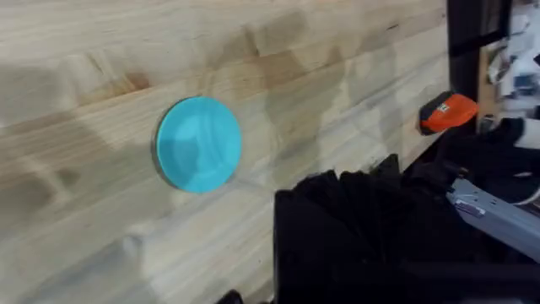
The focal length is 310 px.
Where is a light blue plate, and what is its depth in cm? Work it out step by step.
Location: (199, 134)
Edge pixels: (198, 97), (198, 192)
Apparent span = 192 - 97 = 95 px
Physical span ≈ 11.4 cm
Depth = focal length × physical span / apparent span = 310 × 11.4 / 95 = 37.2 cm
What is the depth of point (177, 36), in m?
0.351
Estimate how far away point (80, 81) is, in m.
0.290
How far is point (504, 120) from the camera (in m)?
1.366
